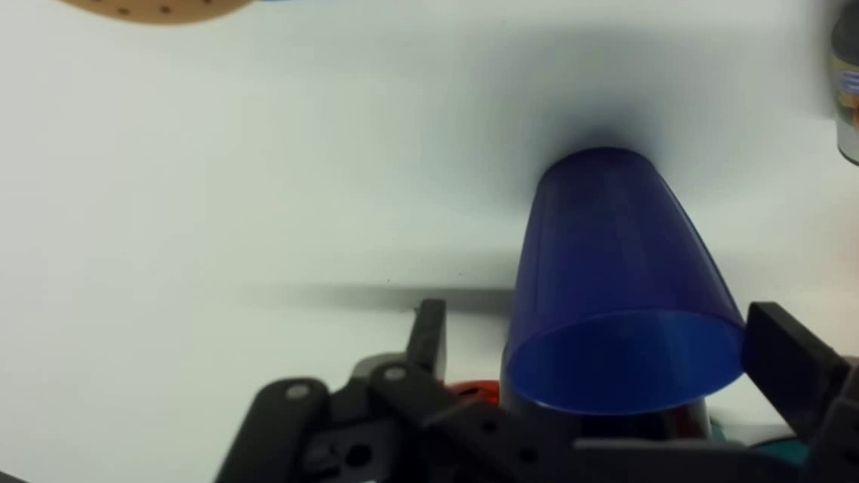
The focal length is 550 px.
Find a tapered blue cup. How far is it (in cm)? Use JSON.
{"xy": [614, 272], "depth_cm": 15.9}
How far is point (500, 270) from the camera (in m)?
0.277
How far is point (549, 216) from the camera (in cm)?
19.2
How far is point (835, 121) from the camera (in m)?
0.199
